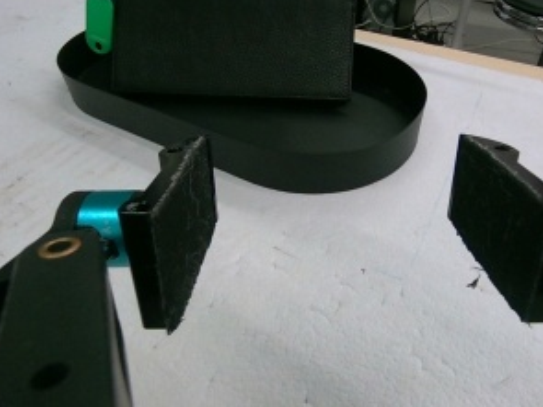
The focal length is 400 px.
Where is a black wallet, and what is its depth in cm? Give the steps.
Position in the image: (225, 34)
Edge pixels: (115, 29), (352, 36)
Span in pixels = √((352 - 115)² + (36 - 29)²) = 237 px
Real span ≈ 18.1 cm
Depth = focal length · real span / span in pixels = 400 · 18.1 / 237 = 30.5 cm
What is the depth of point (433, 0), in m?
2.099
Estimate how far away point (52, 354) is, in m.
0.050
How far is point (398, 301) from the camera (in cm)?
18.2
